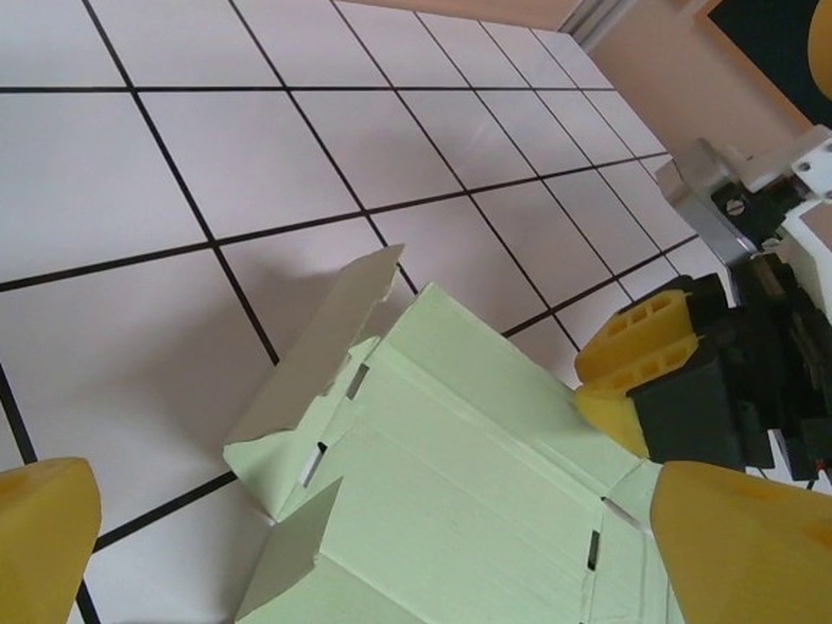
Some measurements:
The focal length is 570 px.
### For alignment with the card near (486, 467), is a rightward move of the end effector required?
Yep.

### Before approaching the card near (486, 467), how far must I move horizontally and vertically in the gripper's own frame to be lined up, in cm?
The gripper should go 5.6 cm to the right and 13.4 cm down.

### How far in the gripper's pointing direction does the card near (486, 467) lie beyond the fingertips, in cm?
The card near (486, 467): 14.1 cm.

